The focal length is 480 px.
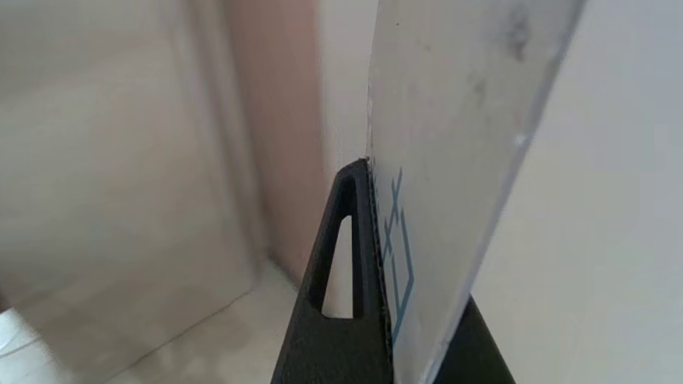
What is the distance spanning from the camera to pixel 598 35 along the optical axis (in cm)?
27.6

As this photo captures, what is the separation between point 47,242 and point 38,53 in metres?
0.301

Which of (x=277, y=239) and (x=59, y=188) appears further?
(x=277, y=239)

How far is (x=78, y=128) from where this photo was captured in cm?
67.7

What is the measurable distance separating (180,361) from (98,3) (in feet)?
2.366

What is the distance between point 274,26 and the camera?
2.180 ft

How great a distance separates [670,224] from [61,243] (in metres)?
0.799

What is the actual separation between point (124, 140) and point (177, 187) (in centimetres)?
14.1

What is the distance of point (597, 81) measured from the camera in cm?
28.9

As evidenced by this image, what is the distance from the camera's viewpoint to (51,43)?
0.601 metres

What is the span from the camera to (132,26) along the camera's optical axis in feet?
2.162

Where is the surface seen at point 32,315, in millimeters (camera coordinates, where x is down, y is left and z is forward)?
(208, 522, 774)

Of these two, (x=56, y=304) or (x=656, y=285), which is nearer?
(x=656, y=285)

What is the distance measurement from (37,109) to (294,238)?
547 millimetres

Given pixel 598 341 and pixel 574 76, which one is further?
pixel 598 341

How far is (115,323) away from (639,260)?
0.895m

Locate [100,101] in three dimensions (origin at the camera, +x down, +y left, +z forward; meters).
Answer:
(-0.132, 0.352, 0.680)

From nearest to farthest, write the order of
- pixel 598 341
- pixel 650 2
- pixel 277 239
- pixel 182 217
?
pixel 650 2, pixel 598 341, pixel 182 217, pixel 277 239

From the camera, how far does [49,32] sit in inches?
23.38

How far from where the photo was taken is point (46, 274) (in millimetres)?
755

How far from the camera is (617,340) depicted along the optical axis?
1.218ft

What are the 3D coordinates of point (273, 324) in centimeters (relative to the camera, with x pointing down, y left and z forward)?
(29.2, 15.1, 103.8)

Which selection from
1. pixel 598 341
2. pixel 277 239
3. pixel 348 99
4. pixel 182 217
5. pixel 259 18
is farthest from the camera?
pixel 277 239
